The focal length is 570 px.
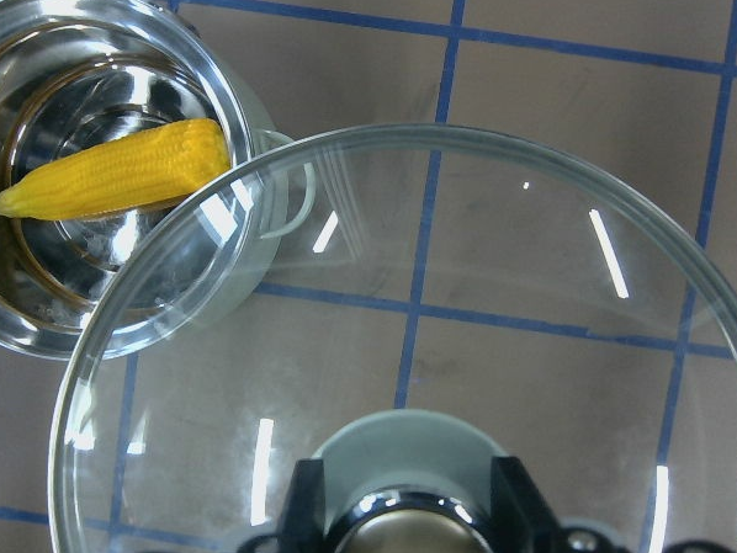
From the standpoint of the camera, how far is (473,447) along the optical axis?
0.153 metres

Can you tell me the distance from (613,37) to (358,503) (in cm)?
47.8

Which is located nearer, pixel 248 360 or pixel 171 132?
pixel 171 132

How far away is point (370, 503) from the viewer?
137mm

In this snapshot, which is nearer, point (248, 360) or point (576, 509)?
point (248, 360)

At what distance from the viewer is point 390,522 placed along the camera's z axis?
5.18 inches

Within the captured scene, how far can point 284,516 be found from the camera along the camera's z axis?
0.409 ft

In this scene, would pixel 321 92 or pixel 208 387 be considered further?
pixel 321 92

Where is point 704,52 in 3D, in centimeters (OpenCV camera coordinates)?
(28.5, -19.1, 48.1)

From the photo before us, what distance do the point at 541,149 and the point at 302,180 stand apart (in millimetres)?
88

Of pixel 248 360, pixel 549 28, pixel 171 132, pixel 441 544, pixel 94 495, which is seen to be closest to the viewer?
pixel 441 544

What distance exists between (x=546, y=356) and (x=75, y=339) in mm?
374

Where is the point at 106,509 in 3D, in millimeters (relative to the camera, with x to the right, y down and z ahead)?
(-96, 86, 209)

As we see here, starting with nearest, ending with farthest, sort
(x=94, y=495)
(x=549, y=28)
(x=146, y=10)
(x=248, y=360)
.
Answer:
1. (x=94, y=495)
2. (x=146, y=10)
3. (x=248, y=360)
4. (x=549, y=28)

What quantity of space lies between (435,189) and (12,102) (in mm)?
331

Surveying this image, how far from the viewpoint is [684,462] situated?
1.649 ft

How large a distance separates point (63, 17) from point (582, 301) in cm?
44.9

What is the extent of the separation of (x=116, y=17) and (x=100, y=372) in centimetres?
26.8

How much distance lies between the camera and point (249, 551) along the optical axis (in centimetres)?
10.8

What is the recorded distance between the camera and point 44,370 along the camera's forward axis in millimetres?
509

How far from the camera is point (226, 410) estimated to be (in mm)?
435

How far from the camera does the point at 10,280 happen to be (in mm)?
416

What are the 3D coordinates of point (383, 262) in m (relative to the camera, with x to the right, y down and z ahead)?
(0.013, -0.012, 0.484)
